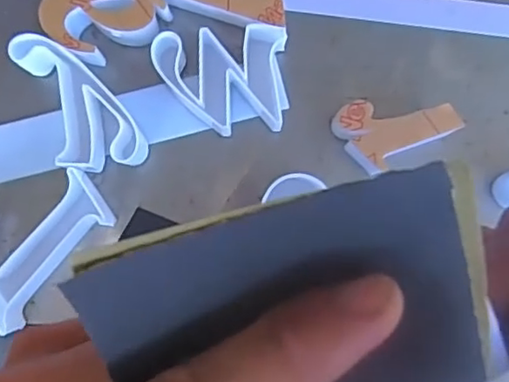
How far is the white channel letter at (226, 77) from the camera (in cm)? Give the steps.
Edge pixels: (150, 48), (283, 48)
True size ≈ 11.4 cm
Apparent size = 283 - 150 = 133 px
Focal length ≈ 600 px
Depth = focal length · true size / apparent size = 600 · 11.4 / 133 = 51.4 cm
